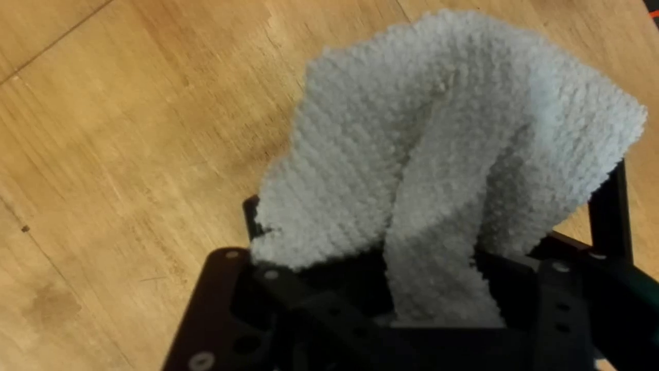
Q: Can you tell how far the point at (359, 110) is from the camera (centimetres)?
A: 11.0 cm
Q: As seen in the photo, which lies farther from the camera: the point at (575, 190) or the point at (224, 341)?
A: The point at (575, 190)
Q: What's the z-distance of the point at (9, 297) from the camera (centimetres)?
A: 27.4 cm
Q: how far apart the point at (343, 275) and the point at (224, 341)
I need it in centimetres.
A: 4.3 cm
Q: Need the farther of the point at (343, 275) and the point at (1, 139) from the camera.
A: The point at (1, 139)
Q: Q: distance between the point at (9, 297) and the point at (1, 139) (centimetres)?
A: 11.4 cm
Q: What is the depth value of the point at (330, 127) (centimetres)?
A: 11.2 cm
